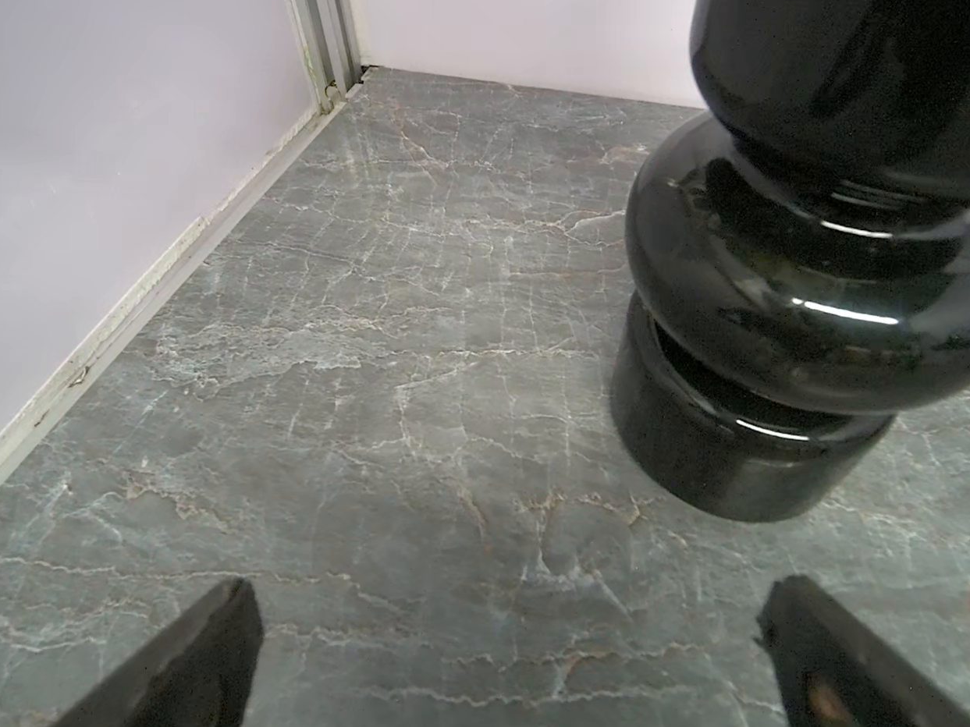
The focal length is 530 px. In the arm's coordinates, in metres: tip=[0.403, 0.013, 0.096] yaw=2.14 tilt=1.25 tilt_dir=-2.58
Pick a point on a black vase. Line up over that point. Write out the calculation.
Black vase: at (826, 303)
Where the gripper would land: (503, 708)
Gap right in the picture ≈ 0.079 m
Gap up in the picture ≈ 0.058 m
Picture right, in the arm's axes = (cos(yaw), sin(yaw)) = (cos(2.14), sin(2.14)) = (-0.539, 0.842)
Picture up, in the arm's axes = (-sin(yaw), cos(yaw)) = (-0.842, -0.539)
Move = gap right × picture right + gap up × picture up = 0.079 × (-0.539, 0.842) + 0.058 × (-0.842, -0.539) = (-0.091, 0.035) m
New position = tip + move = (0.403, 0.013) + (-0.091, 0.035) = (0.312, 0.048) m
Length of the move = √((-0.091)² + 0.035²) = 0.097 m
Lined up already (within 0.02 m)? 0.097 ≥ 0.02, so no
